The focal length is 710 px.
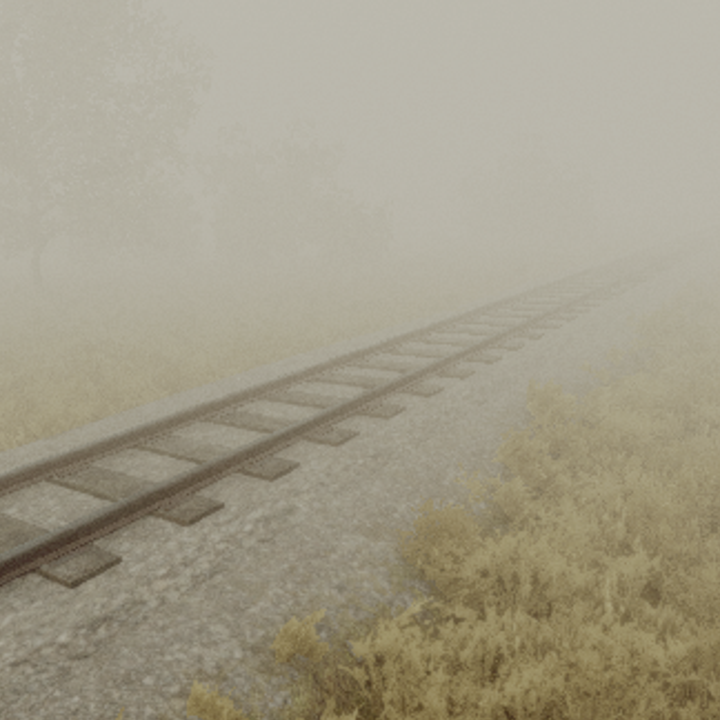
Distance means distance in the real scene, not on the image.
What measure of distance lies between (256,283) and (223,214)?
945 centimetres

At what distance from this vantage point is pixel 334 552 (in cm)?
599

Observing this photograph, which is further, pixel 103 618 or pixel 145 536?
pixel 145 536

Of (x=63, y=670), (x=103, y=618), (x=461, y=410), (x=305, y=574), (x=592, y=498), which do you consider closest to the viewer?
(x=63, y=670)

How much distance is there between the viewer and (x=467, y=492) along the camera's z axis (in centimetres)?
757

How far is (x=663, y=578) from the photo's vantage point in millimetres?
6397

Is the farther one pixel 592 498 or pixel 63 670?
pixel 592 498

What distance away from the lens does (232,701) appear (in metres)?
4.01

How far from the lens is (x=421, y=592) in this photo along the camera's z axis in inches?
231

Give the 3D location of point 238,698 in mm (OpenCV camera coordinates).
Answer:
(-762, 2072, 4317)

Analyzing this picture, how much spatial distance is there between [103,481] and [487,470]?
13.6 feet

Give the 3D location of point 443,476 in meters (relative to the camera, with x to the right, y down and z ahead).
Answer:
(0.83, 1.23, 7.70)

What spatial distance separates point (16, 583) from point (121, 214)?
2354cm

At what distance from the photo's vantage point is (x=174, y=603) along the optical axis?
5.13 metres

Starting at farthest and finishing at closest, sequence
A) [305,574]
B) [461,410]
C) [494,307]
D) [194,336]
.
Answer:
[494,307] → [194,336] → [461,410] → [305,574]

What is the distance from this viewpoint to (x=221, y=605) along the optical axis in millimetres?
5117

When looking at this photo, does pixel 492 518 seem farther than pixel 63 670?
Yes

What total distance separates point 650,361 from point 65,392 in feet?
34.2

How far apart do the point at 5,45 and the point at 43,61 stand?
3461mm

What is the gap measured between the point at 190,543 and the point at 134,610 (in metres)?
0.90

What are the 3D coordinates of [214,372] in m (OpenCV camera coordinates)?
(-2.60, 0.21, 12.25)

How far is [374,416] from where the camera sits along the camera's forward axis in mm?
9226
